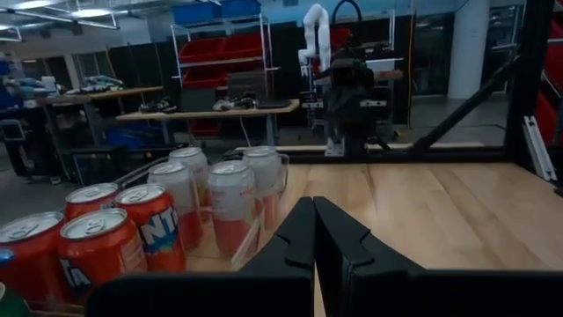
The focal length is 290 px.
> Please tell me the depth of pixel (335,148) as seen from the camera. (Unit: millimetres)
798 millimetres
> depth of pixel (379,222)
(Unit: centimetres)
46.3 centimetres
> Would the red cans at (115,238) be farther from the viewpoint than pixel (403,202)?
nope
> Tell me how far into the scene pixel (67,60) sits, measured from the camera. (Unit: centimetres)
460.1 centimetres
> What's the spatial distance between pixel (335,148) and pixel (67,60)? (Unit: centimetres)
552.9 centimetres
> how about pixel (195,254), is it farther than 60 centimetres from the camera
nope
